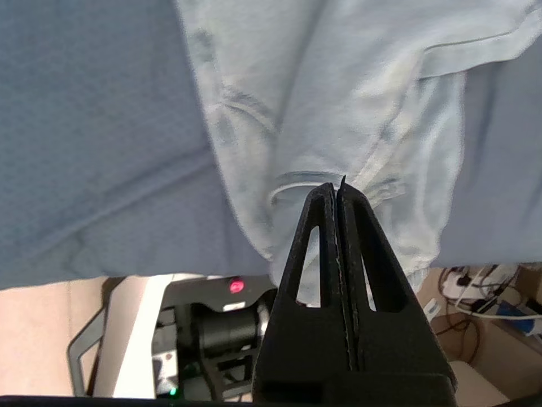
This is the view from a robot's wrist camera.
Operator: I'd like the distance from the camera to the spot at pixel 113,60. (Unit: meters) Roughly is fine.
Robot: 0.26m
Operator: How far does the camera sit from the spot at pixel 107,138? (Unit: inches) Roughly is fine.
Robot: 11in
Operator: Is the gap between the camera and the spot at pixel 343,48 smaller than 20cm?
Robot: no
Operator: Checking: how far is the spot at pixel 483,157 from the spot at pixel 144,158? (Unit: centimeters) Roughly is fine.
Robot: 35cm
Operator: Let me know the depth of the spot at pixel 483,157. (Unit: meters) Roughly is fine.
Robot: 0.39m
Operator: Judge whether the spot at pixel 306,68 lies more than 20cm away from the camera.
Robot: yes
